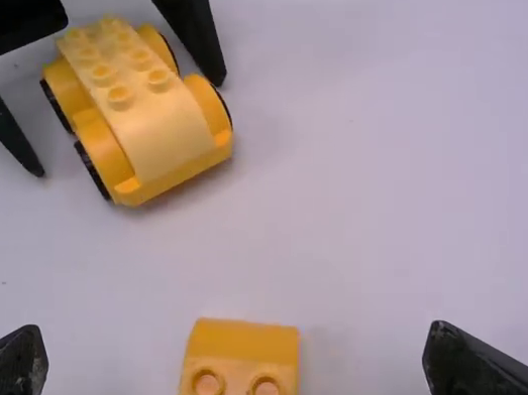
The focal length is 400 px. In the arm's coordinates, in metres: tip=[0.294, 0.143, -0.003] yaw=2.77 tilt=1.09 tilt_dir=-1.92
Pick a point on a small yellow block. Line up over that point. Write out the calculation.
Small yellow block: at (237, 359)
Going straight down, the gripper lands at: (239, 363)
Offset right in the picture: about 0.000 m
Offset up in the picture: about 0.001 m
Picture right, in the arm's axes = (cos(yaw), sin(yaw)) = (cos(2.77), sin(2.77)) = (-0.932, 0.363)
Picture up, in the arm's axes = (-sin(yaw), cos(yaw)) = (-0.363, -0.932)
Move = offset right * picture right + offset up * picture up = 0.000 * (-0.932, 0.363) + 0.001 * (-0.363, -0.932) = (0.000, -0.001) m
Target = tip + move = (0.294, 0.143) + (0.000, -0.001) = (0.294, 0.142) m
Length of the move = sqrt(0.000^2 + (-0.001)^2) = 0.001 m
Lined up before the move (within 0.02 m)? 0.001 < 0.02, so yes
